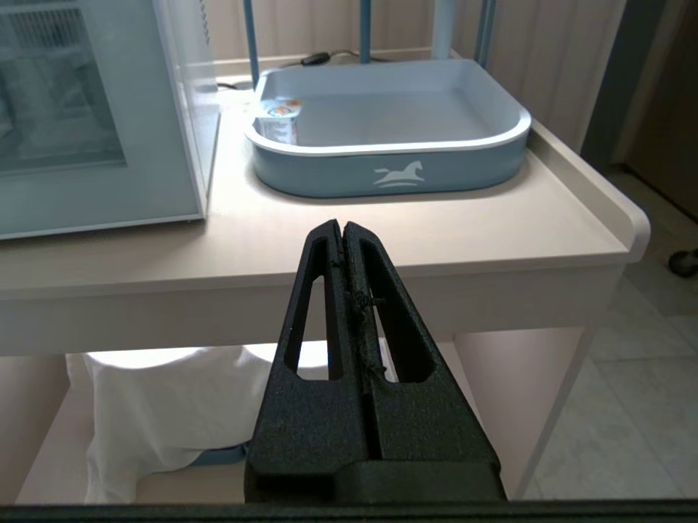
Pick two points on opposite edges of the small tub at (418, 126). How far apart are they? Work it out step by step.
Physical span ≈ 32.5 cm
Opposite edges: (247, 136), (530, 120)
Span in pixels = √((530 − 247)² + (136 − 120)²) = 283 px
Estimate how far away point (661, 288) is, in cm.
157.8
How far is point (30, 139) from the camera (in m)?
0.43
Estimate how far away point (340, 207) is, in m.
0.52
